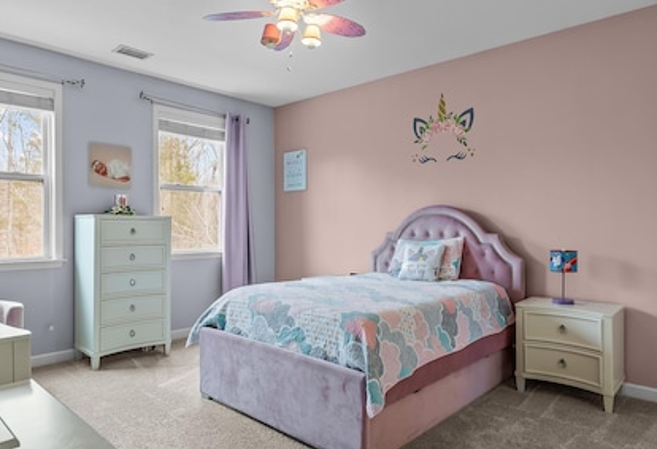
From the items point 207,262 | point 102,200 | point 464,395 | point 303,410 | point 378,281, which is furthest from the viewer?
point 207,262

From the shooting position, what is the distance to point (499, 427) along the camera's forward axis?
8.67ft

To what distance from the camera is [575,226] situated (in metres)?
3.38

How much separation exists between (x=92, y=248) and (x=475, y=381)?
2.97 metres

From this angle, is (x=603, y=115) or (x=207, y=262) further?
(x=207, y=262)

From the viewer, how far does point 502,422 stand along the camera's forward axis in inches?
107

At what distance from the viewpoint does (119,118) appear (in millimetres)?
4364

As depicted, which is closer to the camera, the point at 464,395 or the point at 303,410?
the point at 303,410

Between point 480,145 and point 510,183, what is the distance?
406 millimetres

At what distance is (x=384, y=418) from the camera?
227 centimetres

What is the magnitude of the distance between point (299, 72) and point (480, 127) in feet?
5.45

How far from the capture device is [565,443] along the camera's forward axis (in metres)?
2.44

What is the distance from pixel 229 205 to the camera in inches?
200

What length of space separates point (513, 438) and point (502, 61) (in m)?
2.73

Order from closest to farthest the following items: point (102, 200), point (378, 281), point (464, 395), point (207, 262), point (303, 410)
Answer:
1. point (303, 410)
2. point (464, 395)
3. point (378, 281)
4. point (102, 200)
5. point (207, 262)

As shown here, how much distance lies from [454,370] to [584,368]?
2.78ft

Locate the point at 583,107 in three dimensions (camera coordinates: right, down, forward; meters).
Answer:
(1.77, -0.81, 3.37)

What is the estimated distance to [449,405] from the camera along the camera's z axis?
2.77 m

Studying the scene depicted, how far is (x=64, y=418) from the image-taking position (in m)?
1.17

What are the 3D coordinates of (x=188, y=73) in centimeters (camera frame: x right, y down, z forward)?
(-126, -135, 449)

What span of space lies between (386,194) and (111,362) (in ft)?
9.04

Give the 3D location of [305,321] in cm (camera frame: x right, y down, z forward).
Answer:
(-12, 50, 251)

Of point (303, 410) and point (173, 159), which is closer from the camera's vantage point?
point (303, 410)
